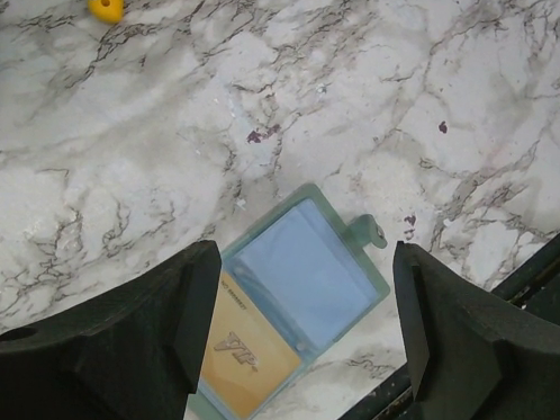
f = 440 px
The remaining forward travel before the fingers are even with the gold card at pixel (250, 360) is 24 millimetres.
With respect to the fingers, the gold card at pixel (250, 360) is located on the left.
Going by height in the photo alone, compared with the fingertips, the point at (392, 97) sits higher.
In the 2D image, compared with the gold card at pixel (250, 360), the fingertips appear higher.
